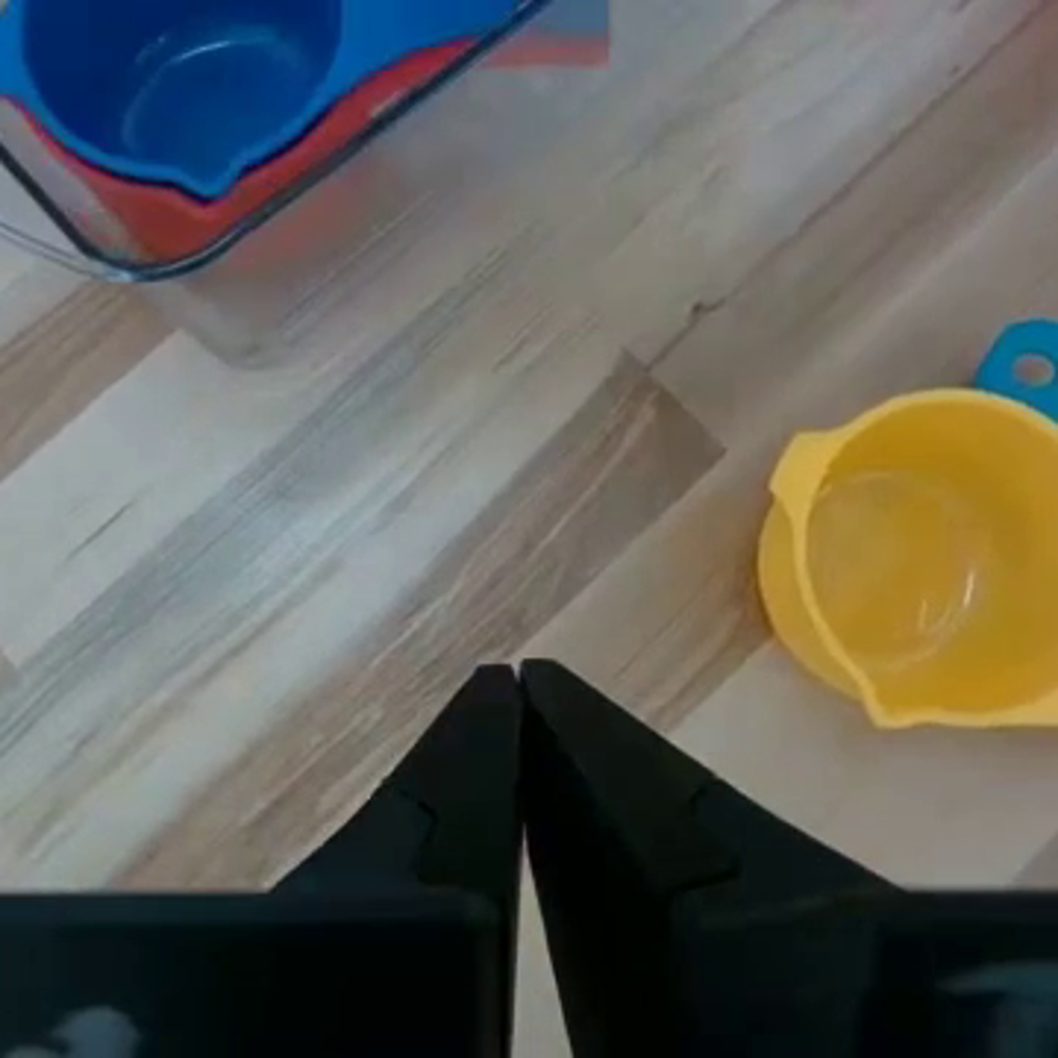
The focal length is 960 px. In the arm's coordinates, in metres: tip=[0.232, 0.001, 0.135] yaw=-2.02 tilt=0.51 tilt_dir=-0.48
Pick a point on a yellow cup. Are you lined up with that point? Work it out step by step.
Yellow cup: pixel (983, 601)
Spot straight below the gripper: (457, 699)
Error right in the picture ~ 0.140 m
Error up in the picture ~ 0.025 m
Picture right, in the arm's axes = (cos(yaw), sin(yaw)) = (cos(-2.02), sin(-2.02)) = (-0.434, -0.901)
Picture up, in the arm's axes = (-sin(yaw), cos(yaw)) = (0.901, -0.434)
Move = error right * picture right + error up * picture up = 0.140 * (-0.434, -0.901) + 0.025 * (0.901, -0.434) = (-0.038, -0.137) m
New position = tip + move = (0.232, 0.001) + (-0.038, -0.137) = (0.194, -0.136) m
Length of the move = sqrt((-0.038)**2 + (-0.137)**2) = 0.142 m
Lined up (within 0.02 m)? 0.142 >= 0.02, so no
